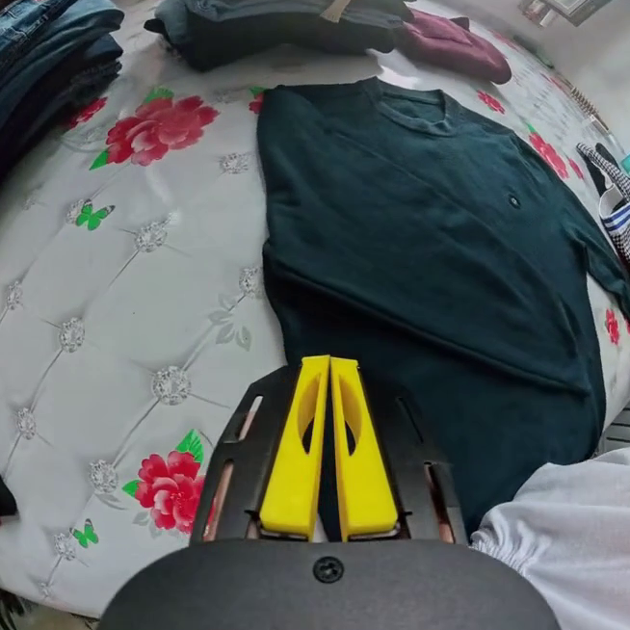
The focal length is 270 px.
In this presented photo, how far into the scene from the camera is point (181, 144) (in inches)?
10.42

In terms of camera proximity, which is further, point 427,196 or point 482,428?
point 427,196

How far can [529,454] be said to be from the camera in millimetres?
225

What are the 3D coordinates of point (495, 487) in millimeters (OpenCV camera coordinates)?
(195, 179, 209)

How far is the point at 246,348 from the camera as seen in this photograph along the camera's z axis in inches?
8.77

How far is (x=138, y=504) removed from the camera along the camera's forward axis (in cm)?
17.3

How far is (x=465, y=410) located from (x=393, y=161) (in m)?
0.288

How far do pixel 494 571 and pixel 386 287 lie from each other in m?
0.225

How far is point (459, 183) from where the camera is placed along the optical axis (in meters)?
0.300

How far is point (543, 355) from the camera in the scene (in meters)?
0.257

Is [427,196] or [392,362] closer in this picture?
[392,362]

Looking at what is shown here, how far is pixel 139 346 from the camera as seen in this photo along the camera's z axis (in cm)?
20.9

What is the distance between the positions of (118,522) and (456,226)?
0.464 m

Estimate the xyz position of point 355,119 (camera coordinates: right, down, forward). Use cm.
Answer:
(4.7, -25.3, 30.2)

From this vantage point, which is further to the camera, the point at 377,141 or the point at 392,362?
the point at 377,141

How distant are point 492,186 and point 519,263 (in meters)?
0.123

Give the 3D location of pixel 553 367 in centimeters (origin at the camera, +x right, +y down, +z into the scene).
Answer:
(30.1, 5.4, 25.5)

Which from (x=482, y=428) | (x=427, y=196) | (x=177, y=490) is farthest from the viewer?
(x=427, y=196)

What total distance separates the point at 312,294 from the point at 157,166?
23.3 centimetres

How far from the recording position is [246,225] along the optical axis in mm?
249

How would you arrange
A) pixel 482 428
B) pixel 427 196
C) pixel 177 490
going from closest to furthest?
pixel 177 490, pixel 482 428, pixel 427 196

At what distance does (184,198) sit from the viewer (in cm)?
24.8

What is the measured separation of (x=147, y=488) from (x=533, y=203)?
0.606 metres
